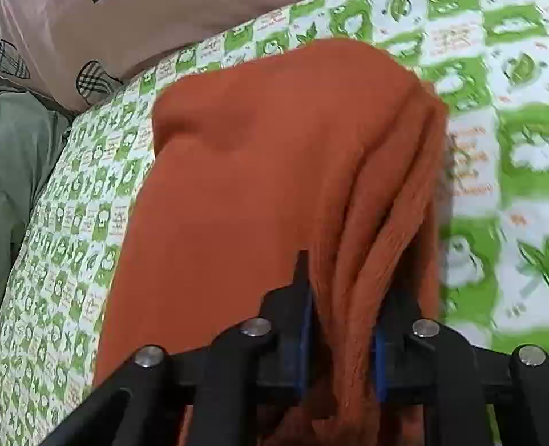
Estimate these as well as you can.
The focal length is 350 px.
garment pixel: column 254, row 183
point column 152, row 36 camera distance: 0.364 m
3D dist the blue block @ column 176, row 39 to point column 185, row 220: Blue block not visible
